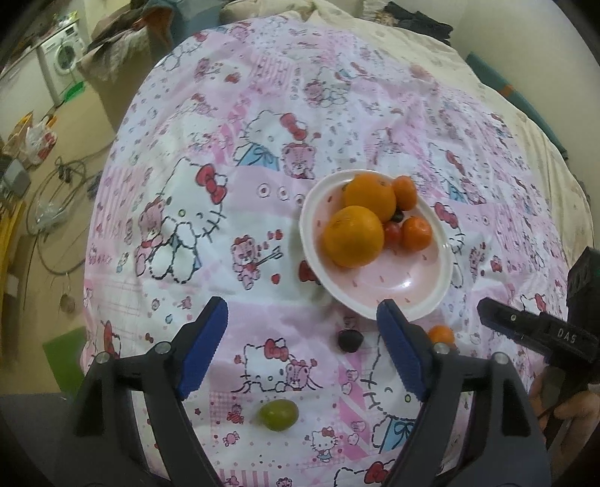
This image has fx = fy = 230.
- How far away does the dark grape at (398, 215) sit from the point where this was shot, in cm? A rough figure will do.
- 28 centimeters
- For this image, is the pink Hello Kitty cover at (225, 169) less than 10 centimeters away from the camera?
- no
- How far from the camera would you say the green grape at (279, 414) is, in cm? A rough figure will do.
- 15 centimeters
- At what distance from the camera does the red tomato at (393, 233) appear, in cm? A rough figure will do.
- 25 centimeters
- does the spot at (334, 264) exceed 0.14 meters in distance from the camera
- yes
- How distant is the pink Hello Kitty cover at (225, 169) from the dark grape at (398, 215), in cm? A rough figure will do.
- 22 centimeters
